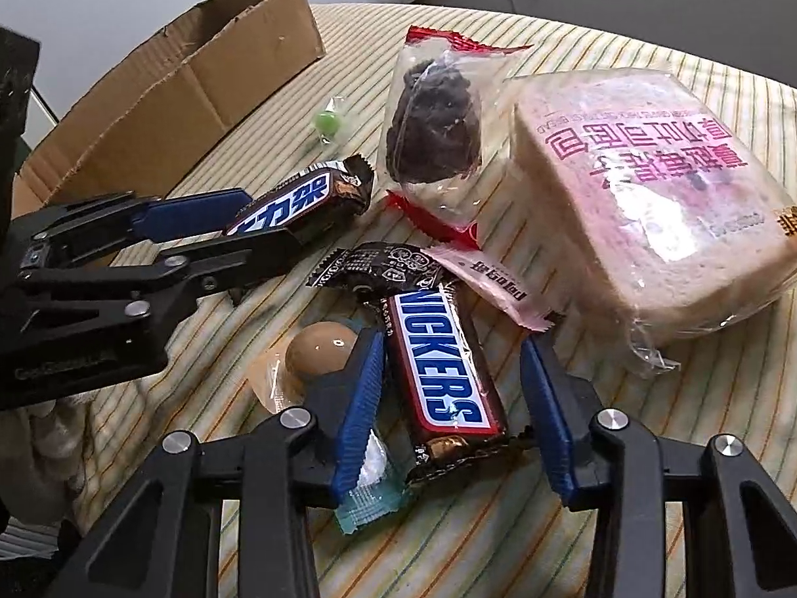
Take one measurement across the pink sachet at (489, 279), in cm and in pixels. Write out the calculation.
Actual size ~ 4.7 cm
Edge pixels: (443, 244), (552, 327)
Size in the image = sqrt((552 - 443)**2 + (327 - 244)**2) = 137 px
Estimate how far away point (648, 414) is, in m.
0.104
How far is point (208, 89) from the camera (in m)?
0.200
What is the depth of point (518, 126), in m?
0.138
